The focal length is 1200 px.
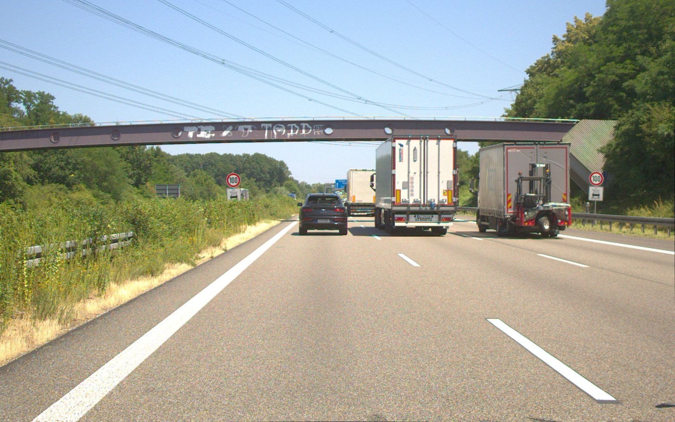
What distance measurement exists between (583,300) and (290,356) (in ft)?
24.9

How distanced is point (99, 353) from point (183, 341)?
1178mm

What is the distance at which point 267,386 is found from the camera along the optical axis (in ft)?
31.4

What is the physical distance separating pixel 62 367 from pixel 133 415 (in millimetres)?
2463

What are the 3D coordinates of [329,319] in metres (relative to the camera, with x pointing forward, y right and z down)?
(14.74, -0.07, 1.36)

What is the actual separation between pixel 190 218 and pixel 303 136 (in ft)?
158

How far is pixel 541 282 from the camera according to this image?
21.5 metres

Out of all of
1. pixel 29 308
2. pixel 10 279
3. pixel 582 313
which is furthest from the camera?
pixel 582 313

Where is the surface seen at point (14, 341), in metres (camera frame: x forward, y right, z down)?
(12.01, -3.19, 1.34)

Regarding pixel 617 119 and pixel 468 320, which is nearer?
pixel 468 320

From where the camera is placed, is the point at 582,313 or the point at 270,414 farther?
the point at 582,313

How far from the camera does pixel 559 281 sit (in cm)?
2145

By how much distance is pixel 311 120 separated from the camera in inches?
3130

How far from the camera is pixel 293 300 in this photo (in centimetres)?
1766

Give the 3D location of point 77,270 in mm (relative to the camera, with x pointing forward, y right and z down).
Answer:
(17403, -3726, 920)

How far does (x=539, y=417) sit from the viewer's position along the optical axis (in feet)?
27.1

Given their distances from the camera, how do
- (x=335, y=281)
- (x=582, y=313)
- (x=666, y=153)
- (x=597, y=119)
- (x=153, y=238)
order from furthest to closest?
(x=597, y=119) → (x=666, y=153) → (x=153, y=238) → (x=335, y=281) → (x=582, y=313)

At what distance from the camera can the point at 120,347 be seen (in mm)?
11963

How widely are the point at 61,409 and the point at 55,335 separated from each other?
4355mm

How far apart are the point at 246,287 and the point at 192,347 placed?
786cm

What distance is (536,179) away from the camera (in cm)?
4531

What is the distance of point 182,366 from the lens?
10658 millimetres

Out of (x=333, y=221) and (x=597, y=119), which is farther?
(x=597, y=119)
